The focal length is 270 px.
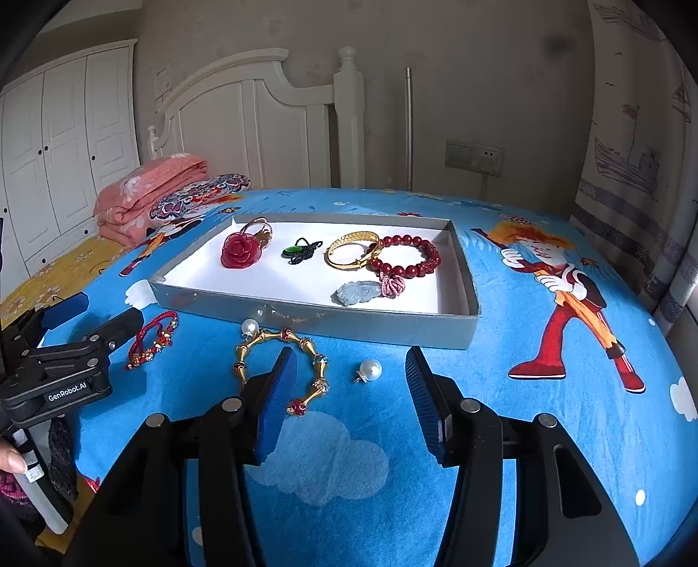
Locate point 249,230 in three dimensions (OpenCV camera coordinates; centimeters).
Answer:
(-13.8, -7.9, 34.3)

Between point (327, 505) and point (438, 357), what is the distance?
0.118 metres

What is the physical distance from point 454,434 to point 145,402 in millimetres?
197

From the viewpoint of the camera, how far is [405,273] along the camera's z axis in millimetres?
244

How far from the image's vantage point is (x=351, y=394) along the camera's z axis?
0.505 feet

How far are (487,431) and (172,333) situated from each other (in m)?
0.239

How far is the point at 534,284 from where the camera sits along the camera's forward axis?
238mm

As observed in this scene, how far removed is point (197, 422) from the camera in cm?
7.0

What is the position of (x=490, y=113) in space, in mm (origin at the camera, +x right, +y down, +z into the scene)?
(392, -494, 567)

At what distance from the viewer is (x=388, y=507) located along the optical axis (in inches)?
3.80

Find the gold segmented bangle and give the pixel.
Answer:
(320,368)

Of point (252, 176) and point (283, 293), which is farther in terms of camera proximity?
point (252, 176)

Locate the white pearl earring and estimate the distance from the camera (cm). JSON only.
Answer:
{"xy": [370, 371], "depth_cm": 15.7}

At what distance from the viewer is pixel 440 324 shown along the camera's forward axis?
164 millimetres

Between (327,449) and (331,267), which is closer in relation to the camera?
(327,449)

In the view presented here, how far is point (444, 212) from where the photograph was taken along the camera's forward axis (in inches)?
16.15

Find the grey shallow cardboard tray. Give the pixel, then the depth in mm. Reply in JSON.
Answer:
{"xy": [314, 321], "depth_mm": 185}

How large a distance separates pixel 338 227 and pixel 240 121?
95.0 centimetres

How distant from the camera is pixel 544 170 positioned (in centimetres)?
57.2

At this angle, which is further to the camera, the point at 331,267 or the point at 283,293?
the point at 331,267
